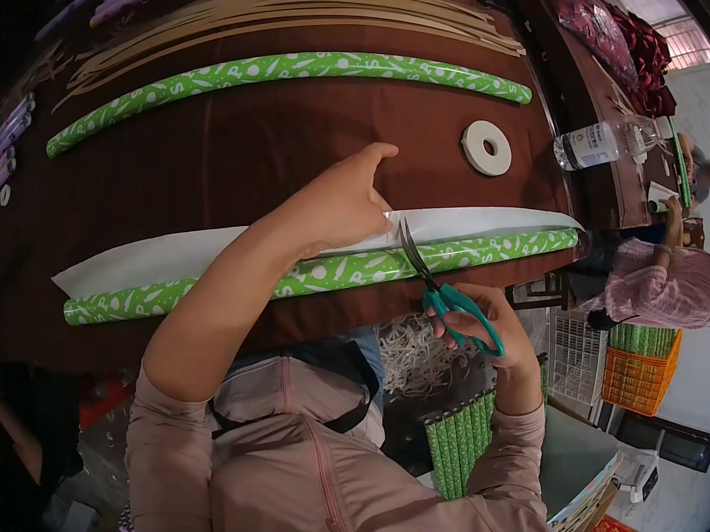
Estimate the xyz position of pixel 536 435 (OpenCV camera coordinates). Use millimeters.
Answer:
(245, 238, 262)

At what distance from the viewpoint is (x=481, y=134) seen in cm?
29.3

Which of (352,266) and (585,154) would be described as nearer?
(352,266)

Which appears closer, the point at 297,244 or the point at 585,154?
the point at 297,244

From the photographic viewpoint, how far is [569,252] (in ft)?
1.143

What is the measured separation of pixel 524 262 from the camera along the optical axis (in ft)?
1.069

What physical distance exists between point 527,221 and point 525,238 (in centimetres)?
2.4

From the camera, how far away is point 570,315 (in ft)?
3.935

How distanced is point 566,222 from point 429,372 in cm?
99.9

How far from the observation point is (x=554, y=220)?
11.65 inches

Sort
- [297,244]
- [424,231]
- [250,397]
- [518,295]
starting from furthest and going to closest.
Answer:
[518,295], [250,397], [424,231], [297,244]

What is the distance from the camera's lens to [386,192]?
28.1 centimetres

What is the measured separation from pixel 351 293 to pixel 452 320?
0.326 feet

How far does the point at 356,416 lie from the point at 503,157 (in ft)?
1.337

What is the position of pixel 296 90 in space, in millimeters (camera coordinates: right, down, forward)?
(-67, -188, 247)

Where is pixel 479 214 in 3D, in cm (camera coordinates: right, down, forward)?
(13.7, -5.8, 27.8)

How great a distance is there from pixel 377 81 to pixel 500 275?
11.31 inches

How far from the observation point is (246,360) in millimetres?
399

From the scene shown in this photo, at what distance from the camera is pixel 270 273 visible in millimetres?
179

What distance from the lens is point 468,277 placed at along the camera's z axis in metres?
0.309

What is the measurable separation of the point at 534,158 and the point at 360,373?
0.437 meters

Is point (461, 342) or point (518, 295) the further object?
point (518, 295)

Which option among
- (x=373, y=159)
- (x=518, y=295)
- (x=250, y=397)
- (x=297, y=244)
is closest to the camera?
(x=297, y=244)
